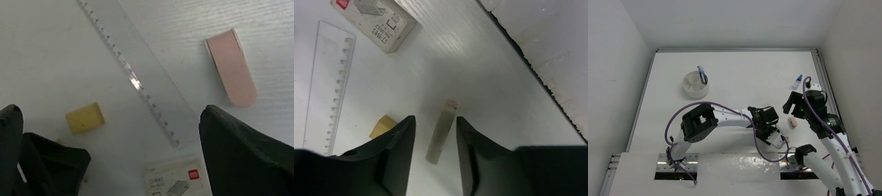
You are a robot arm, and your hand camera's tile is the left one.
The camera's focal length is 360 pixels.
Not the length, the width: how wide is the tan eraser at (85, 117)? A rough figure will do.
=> 0.02 meters
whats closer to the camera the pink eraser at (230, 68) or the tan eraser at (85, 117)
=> the pink eraser
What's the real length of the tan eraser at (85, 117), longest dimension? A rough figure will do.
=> 0.04 meters
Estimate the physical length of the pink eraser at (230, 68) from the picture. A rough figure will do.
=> 0.06 meters
